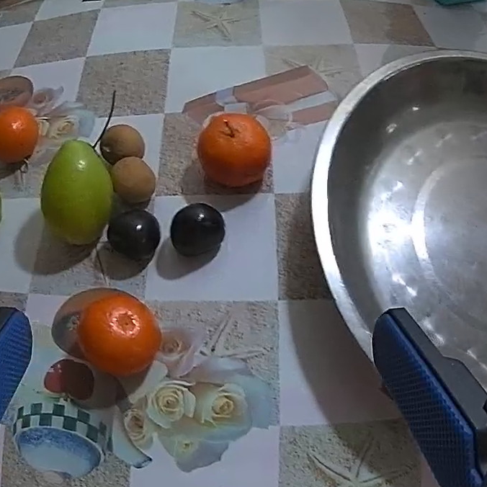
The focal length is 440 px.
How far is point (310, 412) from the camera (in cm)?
17.7
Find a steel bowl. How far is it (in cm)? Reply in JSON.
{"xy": [475, 199], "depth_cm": 22.1}
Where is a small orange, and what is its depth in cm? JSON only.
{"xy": [119, 333], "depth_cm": 17.9}
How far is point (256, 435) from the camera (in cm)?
17.4
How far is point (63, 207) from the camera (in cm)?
21.2
